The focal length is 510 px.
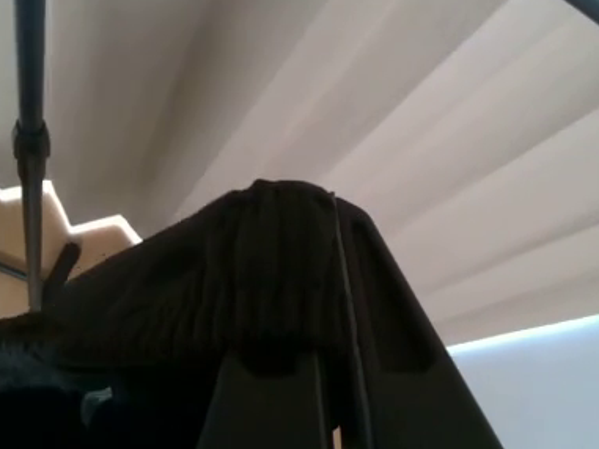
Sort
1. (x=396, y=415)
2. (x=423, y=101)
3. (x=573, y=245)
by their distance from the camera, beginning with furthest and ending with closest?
(x=573, y=245), (x=423, y=101), (x=396, y=415)

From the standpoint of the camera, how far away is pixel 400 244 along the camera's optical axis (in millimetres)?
1042

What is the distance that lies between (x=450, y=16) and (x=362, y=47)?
117 mm

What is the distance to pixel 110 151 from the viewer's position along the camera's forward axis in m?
1.028

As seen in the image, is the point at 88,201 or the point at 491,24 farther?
the point at 88,201

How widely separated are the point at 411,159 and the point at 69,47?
555 mm

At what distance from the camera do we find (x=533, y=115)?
674 millimetres

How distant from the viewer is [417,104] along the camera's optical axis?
711 millimetres

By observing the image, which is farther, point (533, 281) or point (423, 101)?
point (533, 281)

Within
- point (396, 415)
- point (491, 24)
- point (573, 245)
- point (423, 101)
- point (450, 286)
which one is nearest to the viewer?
point (396, 415)

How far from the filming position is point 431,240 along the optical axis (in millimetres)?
1003

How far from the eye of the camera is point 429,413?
0.080 m

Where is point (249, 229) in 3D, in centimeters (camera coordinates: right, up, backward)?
(-1.1, -0.1, -11.0)

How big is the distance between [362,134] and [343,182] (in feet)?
0.447

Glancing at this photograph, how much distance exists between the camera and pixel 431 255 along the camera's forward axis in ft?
3.448

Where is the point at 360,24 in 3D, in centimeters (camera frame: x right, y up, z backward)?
(7.3, 24.2, -62.8)

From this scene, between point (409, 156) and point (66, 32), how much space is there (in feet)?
1.801

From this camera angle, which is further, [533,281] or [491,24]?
[533,281]

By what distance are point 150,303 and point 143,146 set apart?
3.155 feet

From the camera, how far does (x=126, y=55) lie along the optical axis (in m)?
0.771

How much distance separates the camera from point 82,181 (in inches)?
45.24

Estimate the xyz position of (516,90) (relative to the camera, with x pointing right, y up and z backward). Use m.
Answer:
(0.267, 0.165, -0.645)

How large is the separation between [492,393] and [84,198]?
104.3 cm
